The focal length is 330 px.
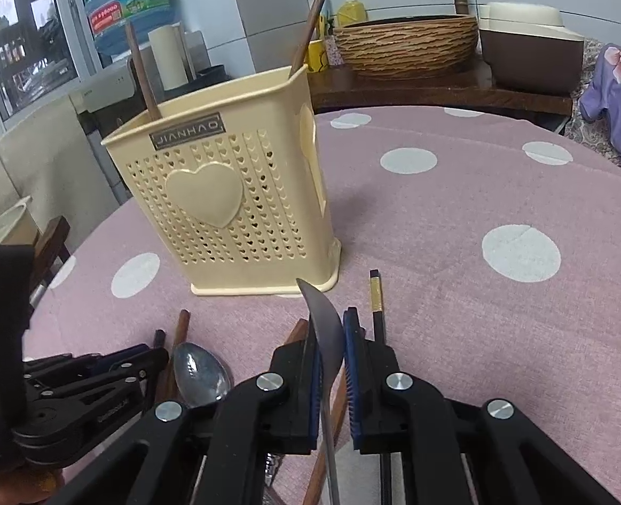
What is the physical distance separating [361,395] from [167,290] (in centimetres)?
26.3

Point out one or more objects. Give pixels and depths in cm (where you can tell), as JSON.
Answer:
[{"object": "holder", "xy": [232, 204], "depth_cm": 20.4}, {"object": "woven basin", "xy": [402, 44], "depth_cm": 57.9}, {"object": "round table", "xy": [520, 210], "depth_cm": 25.9}, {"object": "metal knife", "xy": [325, 333]}]

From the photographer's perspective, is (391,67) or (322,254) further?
(391,67)

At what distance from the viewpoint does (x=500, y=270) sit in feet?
0.71

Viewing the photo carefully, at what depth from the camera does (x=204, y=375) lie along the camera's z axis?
20.1 cm

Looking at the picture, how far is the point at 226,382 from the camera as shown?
201 millimetres

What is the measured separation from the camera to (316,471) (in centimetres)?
14.8

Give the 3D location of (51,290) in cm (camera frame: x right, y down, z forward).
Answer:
(-36.5, 5.9, 35.3)

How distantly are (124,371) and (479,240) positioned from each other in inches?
10.89

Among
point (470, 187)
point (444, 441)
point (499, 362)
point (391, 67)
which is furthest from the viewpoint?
point (391, 67)

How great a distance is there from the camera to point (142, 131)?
17.3 centimetres

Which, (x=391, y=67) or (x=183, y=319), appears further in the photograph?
(x=391, y=67)

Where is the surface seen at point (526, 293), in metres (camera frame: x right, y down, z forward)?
(0.152, 0.031, 0.196)

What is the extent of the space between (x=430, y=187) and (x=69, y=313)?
43.2 centimetres

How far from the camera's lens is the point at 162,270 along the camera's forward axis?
12.69 inches

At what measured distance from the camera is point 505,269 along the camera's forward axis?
0.714 feet

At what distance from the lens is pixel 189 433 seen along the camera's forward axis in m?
0.07

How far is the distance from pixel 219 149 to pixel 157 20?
85.0cm
